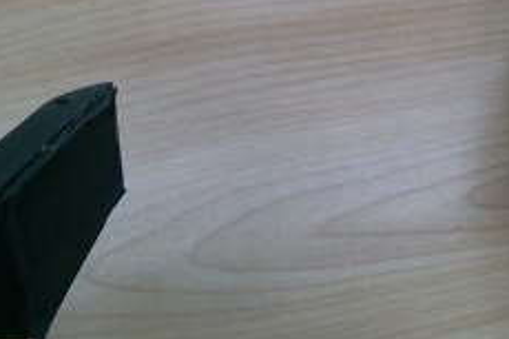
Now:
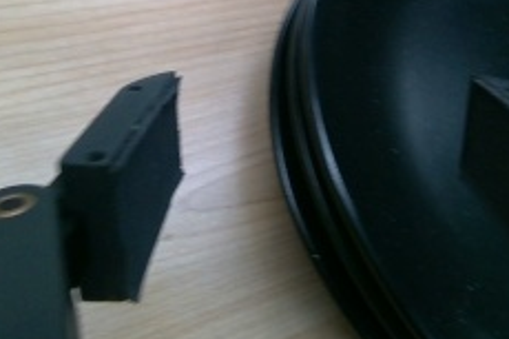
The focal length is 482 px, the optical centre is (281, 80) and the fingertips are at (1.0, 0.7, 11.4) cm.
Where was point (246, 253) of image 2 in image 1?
out of view
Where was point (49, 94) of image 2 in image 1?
[336, 84]
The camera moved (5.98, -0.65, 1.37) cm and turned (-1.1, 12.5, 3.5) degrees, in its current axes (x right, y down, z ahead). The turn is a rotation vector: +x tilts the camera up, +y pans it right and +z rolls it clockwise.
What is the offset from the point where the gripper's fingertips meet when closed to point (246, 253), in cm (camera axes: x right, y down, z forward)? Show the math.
Match in image 1: out of view, so can't triangulate
Estimated depth: about 15.1 cm
Right of the camera = (x - centre x) * depth / focal length = (246 - 281) * 15.1 / 482 = -1.1 cm
Down from the camera = (y - centre y) * depth / focal length = (253 - 80) * 15.1 / 482 = 5.4 cm
From the fingertips = (right, down, depth) - fingertips = (-1.1, 5.4, 15.1) - (1.0, 0.7, 11.4) = (-2.1, 4.7, 3.7) cm
Between the fingers? no
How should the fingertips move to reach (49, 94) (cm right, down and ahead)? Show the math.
Match in image 1: (336, 84)
Lens distortion: small
Corrected for the turn = (336, 84) rotated by (1.1, -12.5, -3.5) degrees = (230, 75)
Disparity in x = 230 - 49 = 181 px
Pixels from centre = 230 - 281 = -51 px
Depth = (focal length * move right - pixels from centre * move ahead) / disparity = (482 * 5.98 - (-51) * 1.37) / 181 = (2882.36 - (-69.87)) / 181 = 2952.23 / 181 = 16.3 cm
Right of the camera = (x - centre x) * depth / focal length = (49 - 281) * 16.3 / 482 = -7.8 cm
Down from the camera = (y - centre y) * depth / focal length = (94 - 80) * 16.3 / 482 = 0.5 cm
From the fingertips = (right, down, depth) - fingertips = (-7.8, 0.5, 16.3) - (1.0, 0.7, 11.4) = (-8.8, -0.2, 4.9) cm
Between the fingers? no
